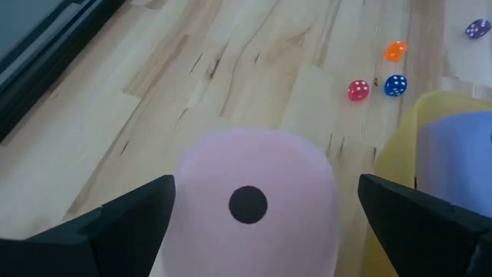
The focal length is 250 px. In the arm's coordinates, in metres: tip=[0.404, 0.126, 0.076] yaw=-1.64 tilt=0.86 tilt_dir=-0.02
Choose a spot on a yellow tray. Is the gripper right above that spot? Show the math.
Yellow tray: pixel (440, 104)
Spot straight below the gripper: (270, 185)
Error right in the image ≈ 0.105 m
Error up in the image ≈ 0.055 m
Image right, in the arm's axes = (cos(yaw), sin(yaw)) = (cos(-1.64), sin(-1.64)) = (-0.069, -0.998)
Image up, in the arm's axes = (-sin(yaw), cos(yaw)) = (0.998, -0.069)
Move = error right × image right + error up × image up = 0.105 × (-0.069, -0.998) + 0.055 × (0.998, -0.069) = (0.048, -0.109) m
Target = tip + move = (0.404, 0.126) + (0.048, -0.109) = (0.452, 0.017) m
Length of the move = √(0.048² + (-0.109)²) = 0.119 m
Lined up (within 0.02 m)? 0.119 ≥ 0.02, so no
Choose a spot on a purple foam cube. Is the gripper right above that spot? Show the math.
Purple foam cube: pixel (453, 173)
Spot straight below the gripper: (270, 185)
Error right in the image ≈ 0.086 m
Error up in the image ≈ 0.006 m
Image right, in the arm's axes = (cos(yaw), sin(yaw)) = (cos(-1.64), sin(-1.64)) = (-0.069, -0.998)
Image up, in the arm's axes = (-sin(yaw), cos(yaw)) = (0.998, -0.069)
Move = error right × image right + error up × image up = 0.086 × (-0.069, -0.998) + 0.006 × (0.998, -0.069) = (0.000, -0.086) m
Target = tip + move = (0.404, 0.126) + (0.000, -0.086) = (0.404, 0.040) m
Length of the move = √(0.000² + (-0.086)²) = 0.086 m
Lined up (within 0.02 m)? 0.086 ≥ 0.02, so no
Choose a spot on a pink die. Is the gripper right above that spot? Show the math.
Pink die: pixel (254, 225)
Spot straight below the gripper: (270, 185)
Error right in the image ≈ -0.008 m
Error up in the image ≈ -0.017 m
Image right, in the arm's axes = (cos(yaw), sin(yaw)) = (cos(-1.64), sin(-1.64)) = (-0.069, -0.998)
Image up, in the arm's axes = (-sin(yaw), cos(yaw)) = (0.998, -0.069)
Move = error right × image right + error up × image up = -0.008 × (-0.069, -0.998) + (-0.017) × (0.998, -0.069) = (-0.016, 0.009) m
Target = tip + move = (0.404, 0.126) + (-0.016, 0.009) = (0.388, 0.135) m
Length of the move = √((-0.016)² + 0.009²) = 0.018 m
Lined up (within 0.02 m)? 0.018 < 0.02, so yes
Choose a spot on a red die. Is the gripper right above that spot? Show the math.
Red die: pixel (357, 87)
Spot straight below the gripper: (270, 185)
Error right in the image ≈ 0.083 m
Error up in the image ≈ 0.113 m
Image right, in the arm's axes = (cos(yaw), sin(yaw)) = (cos(-1.64), sin(-1.64)) = (-0.069, -0.998)
Image up, in the arm's axes = (-sin(yaw), cos(yaw)) = (0.998, -0.069)
Move = error right × image right + error up × image up = 0.083 × (-0.069, -0.998) + 0.113 × (0.998, -0.069) = (0.107, -0.091) m
Target = tip + move = (0.404, 0.126) + (0.107, -0.091) = (0.511, 0.035) m
Length of the move = √(0.107² + (-0.091)²) = 0.140 m
Lined up (within 0.02 m)? 0.140 ≥ 0.02, so no
